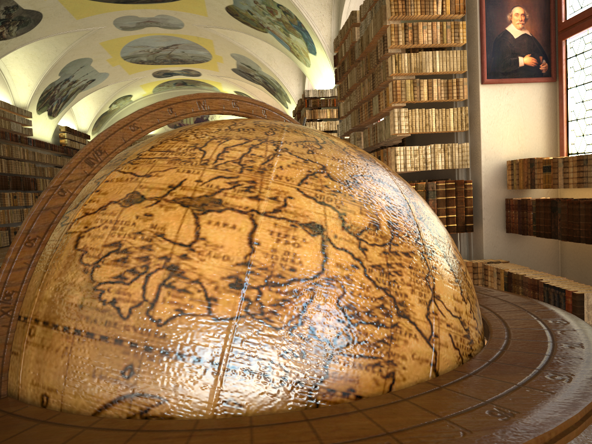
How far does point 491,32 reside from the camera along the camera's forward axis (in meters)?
5.91

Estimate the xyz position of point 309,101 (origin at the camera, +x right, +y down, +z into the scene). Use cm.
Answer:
(34, -306, 1360)

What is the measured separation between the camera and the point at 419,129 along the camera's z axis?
19.4 feet

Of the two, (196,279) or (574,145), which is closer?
(196,279)

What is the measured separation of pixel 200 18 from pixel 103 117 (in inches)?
529

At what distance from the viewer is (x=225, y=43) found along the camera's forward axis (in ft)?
66.7

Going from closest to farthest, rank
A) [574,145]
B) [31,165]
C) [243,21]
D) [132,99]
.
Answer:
[574,145] < [243,21] < [31,165] < [132,99]

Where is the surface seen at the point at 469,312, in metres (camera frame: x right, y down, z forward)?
(0.28, 0.14, 0.85)

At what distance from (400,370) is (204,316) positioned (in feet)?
0.87

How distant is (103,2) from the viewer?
16632 millimetres

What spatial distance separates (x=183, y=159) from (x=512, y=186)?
561 centimetres

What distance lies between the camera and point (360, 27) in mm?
7675

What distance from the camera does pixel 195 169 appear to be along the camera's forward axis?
78 centimetres

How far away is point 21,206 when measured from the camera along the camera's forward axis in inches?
809

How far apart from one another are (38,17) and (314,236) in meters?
18.4

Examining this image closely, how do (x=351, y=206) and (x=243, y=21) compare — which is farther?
(x=243, y=21)

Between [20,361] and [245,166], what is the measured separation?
0.42 metres

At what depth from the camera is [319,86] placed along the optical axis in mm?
16394

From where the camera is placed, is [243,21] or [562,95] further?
[243,21]

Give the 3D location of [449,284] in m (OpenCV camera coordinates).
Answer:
(0.23, 0.10, 0.82)

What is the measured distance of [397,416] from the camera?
23.6 inches

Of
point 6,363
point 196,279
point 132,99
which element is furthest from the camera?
point 132,99

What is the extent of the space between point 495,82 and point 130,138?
19.0ft
